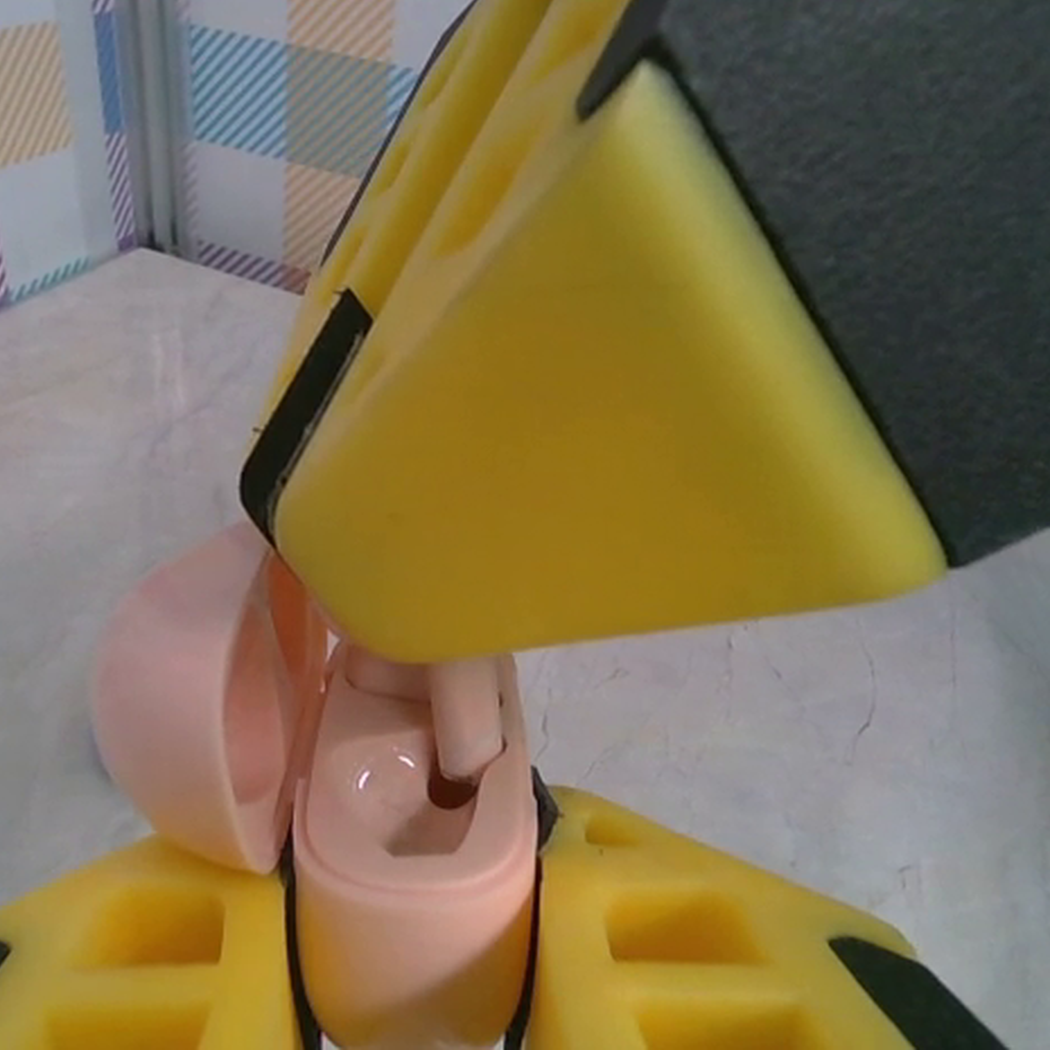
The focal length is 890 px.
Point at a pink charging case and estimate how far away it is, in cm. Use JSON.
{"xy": [400, 904], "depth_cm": 6.3}
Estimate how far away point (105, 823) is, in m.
0.322
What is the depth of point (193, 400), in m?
0.558
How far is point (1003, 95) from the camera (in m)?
0.044
